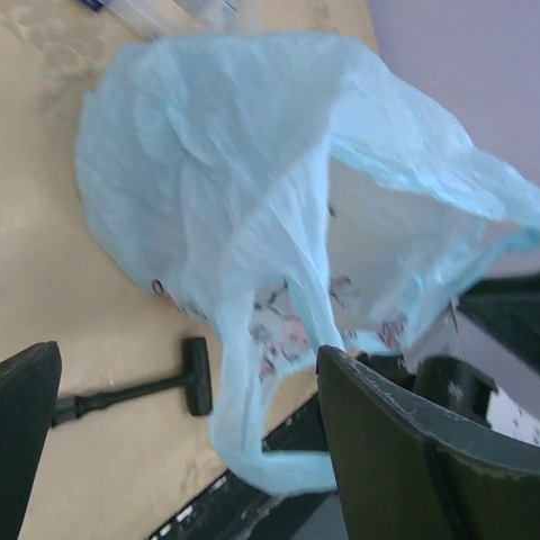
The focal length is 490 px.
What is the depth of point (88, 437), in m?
0.385
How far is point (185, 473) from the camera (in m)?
0.445
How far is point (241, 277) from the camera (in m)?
0.241
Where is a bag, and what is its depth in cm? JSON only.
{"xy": [295, 196], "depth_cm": 23.0}
